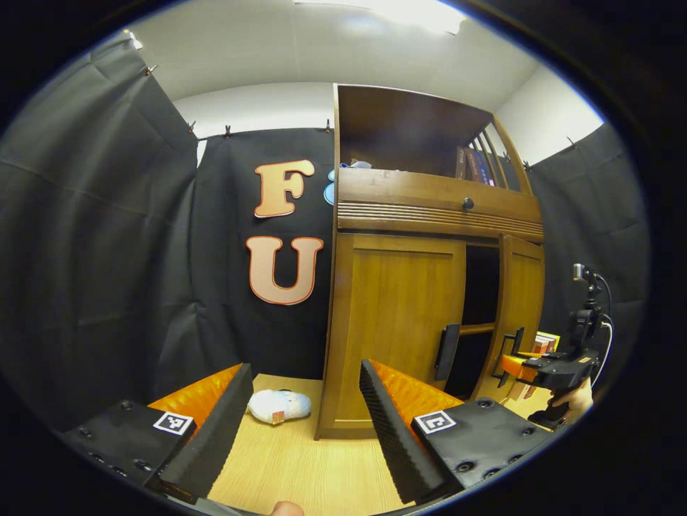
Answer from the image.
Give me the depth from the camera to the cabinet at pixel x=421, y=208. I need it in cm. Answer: 45.0 centimeters
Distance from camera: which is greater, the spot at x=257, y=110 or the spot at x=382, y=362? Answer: The spot at x=257, y=110
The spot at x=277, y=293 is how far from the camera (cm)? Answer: 94.4 centimeters
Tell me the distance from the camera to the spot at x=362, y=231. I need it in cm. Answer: 44.3 centimeters
